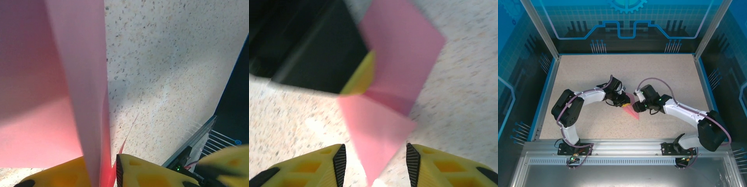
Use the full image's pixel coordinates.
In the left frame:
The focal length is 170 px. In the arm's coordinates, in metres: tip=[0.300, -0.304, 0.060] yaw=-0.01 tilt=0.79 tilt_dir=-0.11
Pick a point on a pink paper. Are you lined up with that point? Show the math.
Pink paper: at (21, 66)
Going straight down, the gripper lands at: (61, 122)
Error right in the image ≈ -0.016 m
Error up in the image ≈ 0.046 m
Image right, in the arm's axes = (cos(yaw), sin(yaw)) = (cos(-0.01), sin(-0.01)) = (1.000, -0.010)
Image up, in the arm's axes = (-sin(yaw), cos(yaw)) = (0.010, 1.000)
Move = error right × image right + error up × image up = -0.016 × (1.000, -0.010) + 0.046 × (0.010, 1.000) = (-0.016, 0.046) m
New position = tip + move = (0.300, -0.304) + (-0.016, 0.046) = (0.284, -0.258) m
Length of the move = √((-0.016)² + 0.046²) = 0.049 m
Lined up (within 0.02 m)? 0.049 ≥ 0.02, so no
